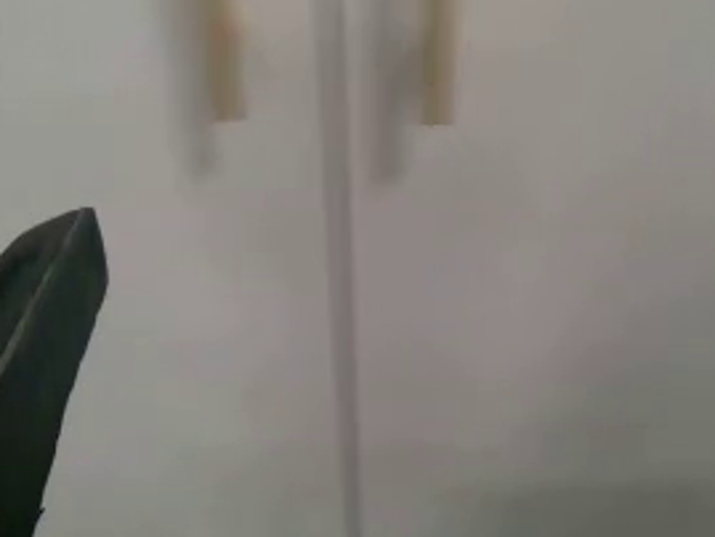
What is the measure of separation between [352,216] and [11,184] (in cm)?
15.4

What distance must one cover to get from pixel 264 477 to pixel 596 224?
0.863ft

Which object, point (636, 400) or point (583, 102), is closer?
point (583, 102)

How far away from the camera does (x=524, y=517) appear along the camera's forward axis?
558mm

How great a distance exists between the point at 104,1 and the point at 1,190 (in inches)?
4.35

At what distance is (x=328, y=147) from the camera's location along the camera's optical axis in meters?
0.375

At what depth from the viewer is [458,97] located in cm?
35.7

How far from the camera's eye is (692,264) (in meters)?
0.412

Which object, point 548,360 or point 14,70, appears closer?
point 14,70

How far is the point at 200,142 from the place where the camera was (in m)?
0.374

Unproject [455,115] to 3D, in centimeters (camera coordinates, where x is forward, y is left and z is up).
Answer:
(36.3, -4.1, 6.4)

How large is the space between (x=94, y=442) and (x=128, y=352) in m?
0.086

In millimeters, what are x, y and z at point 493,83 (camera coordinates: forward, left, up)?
(352, -55, 75)

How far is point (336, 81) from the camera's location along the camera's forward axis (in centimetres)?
35.3

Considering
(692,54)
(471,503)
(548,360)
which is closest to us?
(692,54)

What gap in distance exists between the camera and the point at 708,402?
478mm

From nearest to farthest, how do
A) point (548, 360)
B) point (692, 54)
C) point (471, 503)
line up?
point (692, 54) → point (548, 360) → point (471, 503)

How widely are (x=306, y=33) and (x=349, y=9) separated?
20mm

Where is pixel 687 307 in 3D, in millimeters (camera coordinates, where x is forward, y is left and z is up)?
(430, -165, -19)

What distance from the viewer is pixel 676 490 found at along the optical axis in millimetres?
532

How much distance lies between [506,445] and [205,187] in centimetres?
24.0

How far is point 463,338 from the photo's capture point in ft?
1.475
